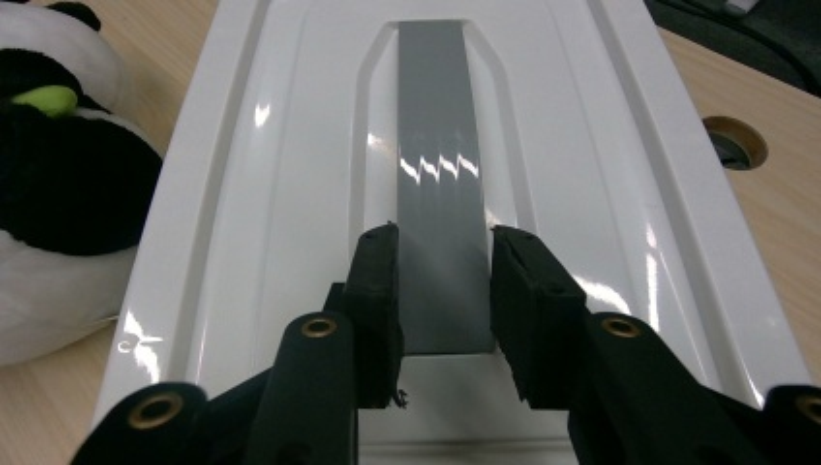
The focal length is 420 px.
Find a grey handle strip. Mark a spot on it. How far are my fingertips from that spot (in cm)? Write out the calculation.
Where the fingertips would meet: at (442, 264), depth ≈ 11.2 cm
Grey handle strip: at (438, 146), depth ≈ 16.8 cm
Ahead = object depth − fingertip depth = 16.8 − 11.2 = 5.6 cm
Right of the fingertips ≈ 0.3 cm
Down from the fingertips ≈ -4.3 cm
Distance = √(ahead² + right² + down²) = √(5.6² + 0.3² + (-4.3)²) = 7.1 cm
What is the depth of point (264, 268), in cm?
15.1
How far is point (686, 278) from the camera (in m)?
0.142
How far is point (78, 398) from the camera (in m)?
0.224
